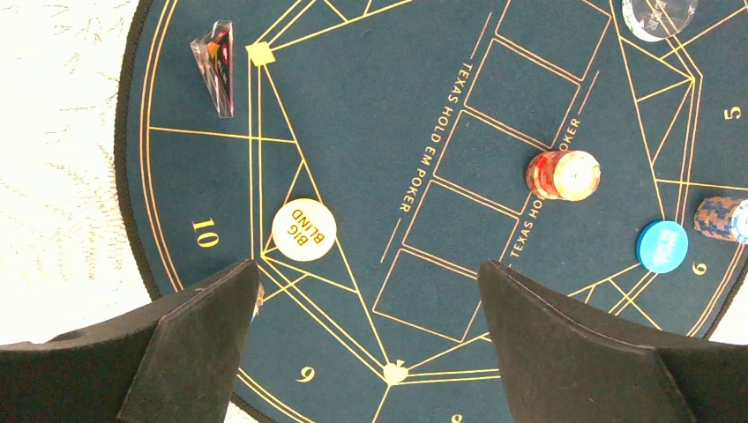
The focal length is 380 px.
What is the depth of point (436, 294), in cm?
33.2
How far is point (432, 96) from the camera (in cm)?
30.8
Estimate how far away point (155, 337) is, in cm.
7.9
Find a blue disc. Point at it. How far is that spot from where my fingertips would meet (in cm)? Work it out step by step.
Where the fingertips would meet: at (370, 263), depth ≈ 14.9 cm
Blue disc: at (663, 238), depth ≈ 34.9 cm
Ahead = object depth - fingertip depth = 34.9 - 14.9 = 20.0 cm
Right of the fingertips ≈ 27.0 cm
Down from the fingertips ≈ 0.2 cm
Straight-line distance = √(ahead² + right² + down²) = √(20.0² + 27.0² + 0.2²) = 33.6 cm
